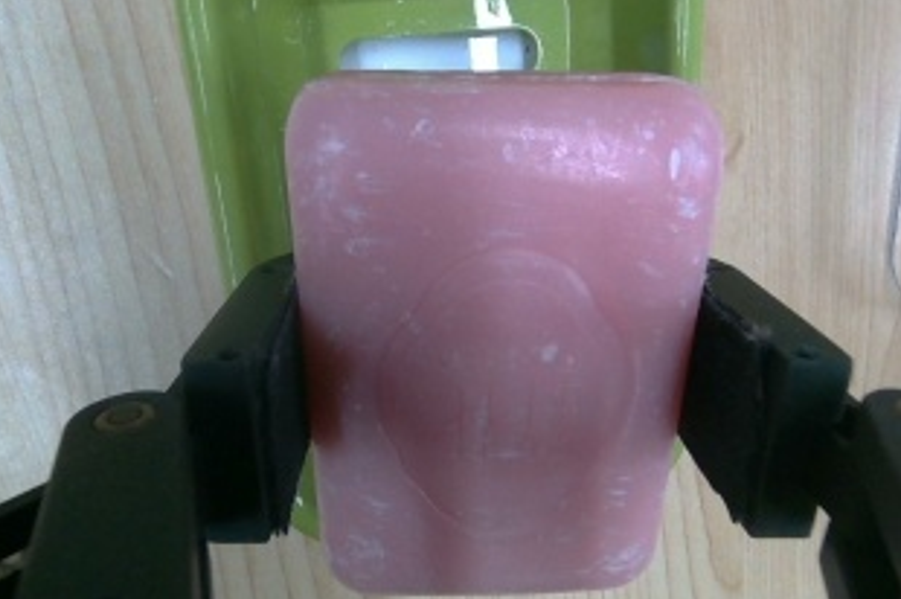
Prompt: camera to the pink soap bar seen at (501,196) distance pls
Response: It's roughly 2.5 inches from the lens.

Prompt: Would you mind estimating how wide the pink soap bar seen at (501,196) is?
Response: It measures about 1.8 inches.

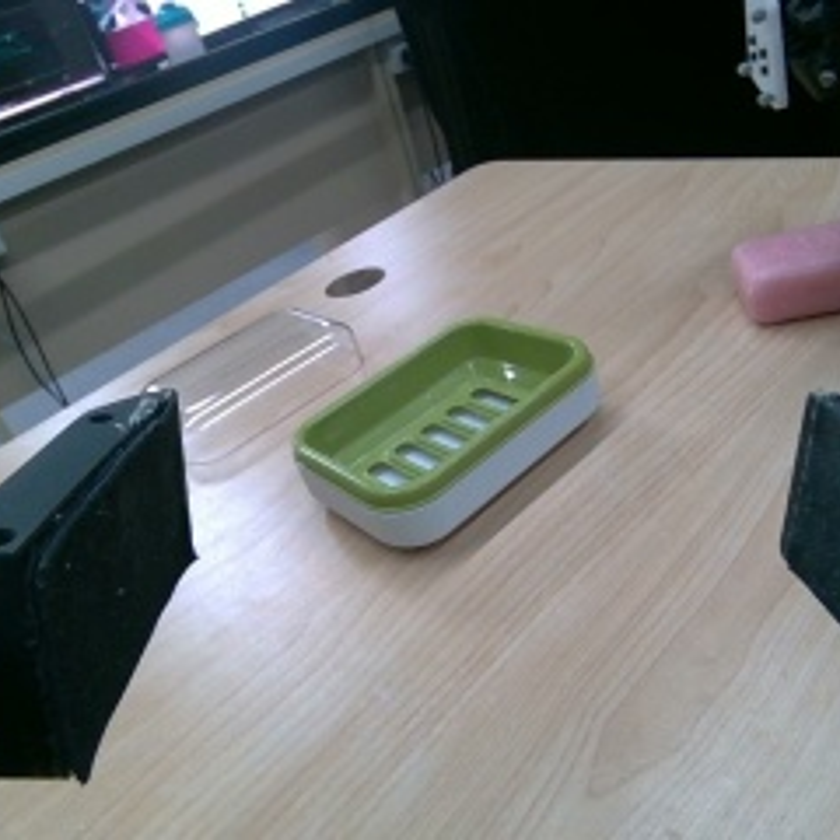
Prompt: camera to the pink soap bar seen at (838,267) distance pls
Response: It's roughly 14.2 inches from the lens.

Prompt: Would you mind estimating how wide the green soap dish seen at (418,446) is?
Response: It measures about 5.3 inches.

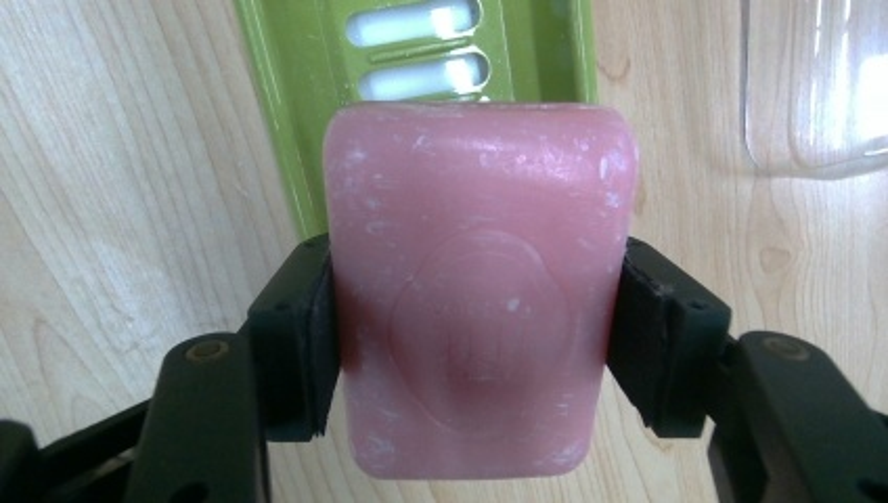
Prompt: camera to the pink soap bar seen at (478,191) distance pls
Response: It's roughly 2.5 inches from the lens.

